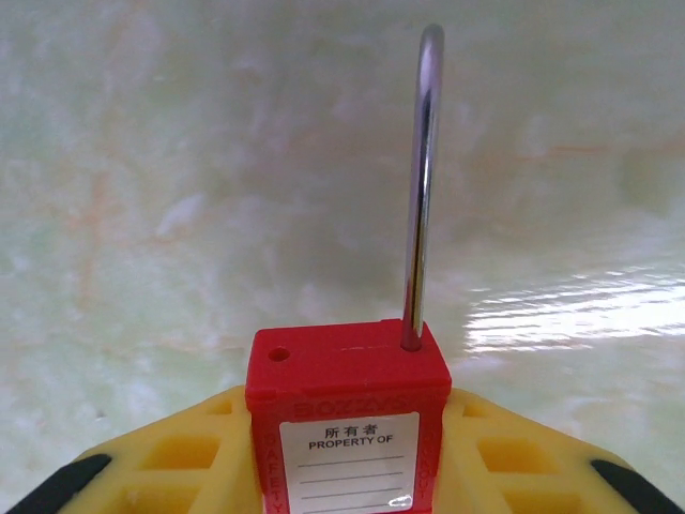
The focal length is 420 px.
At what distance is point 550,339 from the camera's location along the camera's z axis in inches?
5.23

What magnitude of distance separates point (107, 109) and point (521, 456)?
17.3cm

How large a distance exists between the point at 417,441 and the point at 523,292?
7.1 centimetres

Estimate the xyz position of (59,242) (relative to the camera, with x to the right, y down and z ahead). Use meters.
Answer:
(-0.132, -0.007, 0.194)

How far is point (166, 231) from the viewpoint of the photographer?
0.170 m

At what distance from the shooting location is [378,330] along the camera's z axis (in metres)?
0.088

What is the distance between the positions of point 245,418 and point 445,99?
0.097 m

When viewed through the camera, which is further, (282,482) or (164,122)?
(164,122)

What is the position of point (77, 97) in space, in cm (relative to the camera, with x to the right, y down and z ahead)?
(-10.3, -6.1, 16.1)

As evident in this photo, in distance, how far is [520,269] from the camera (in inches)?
5.05

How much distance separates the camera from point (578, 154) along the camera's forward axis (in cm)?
11.2

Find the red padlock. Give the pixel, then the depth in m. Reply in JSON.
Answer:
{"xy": [348, 397], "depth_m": 0.074}

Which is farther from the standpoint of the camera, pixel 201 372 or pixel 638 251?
pixel 201 372

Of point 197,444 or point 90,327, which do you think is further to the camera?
point 90,327

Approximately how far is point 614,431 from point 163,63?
195 millimetres

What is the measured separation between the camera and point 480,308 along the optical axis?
0.137 m

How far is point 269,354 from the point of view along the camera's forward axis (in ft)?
0.270

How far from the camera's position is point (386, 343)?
8.4 cm
